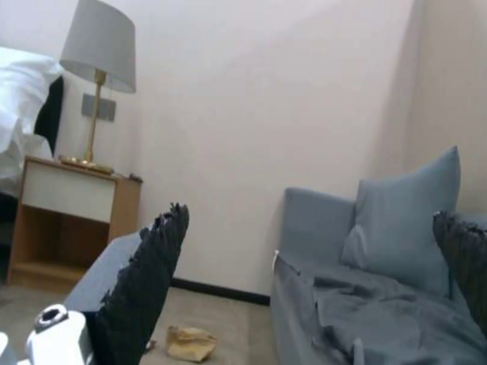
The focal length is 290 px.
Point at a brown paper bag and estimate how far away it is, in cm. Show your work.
Location: (192, 344)
Opposite edges: (166, 340), (213, 348)
Apparent span = sqrt((213 - 166)^2 + (348 - 340)^2) = 48 px
Actual span ≈ 17.2 cm
Distance = focal length * actual span / apparent span = 290 * 17.2 / 48 = 103.9 cm
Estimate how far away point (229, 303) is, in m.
1.736
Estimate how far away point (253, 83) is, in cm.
182.1
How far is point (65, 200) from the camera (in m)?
1.308
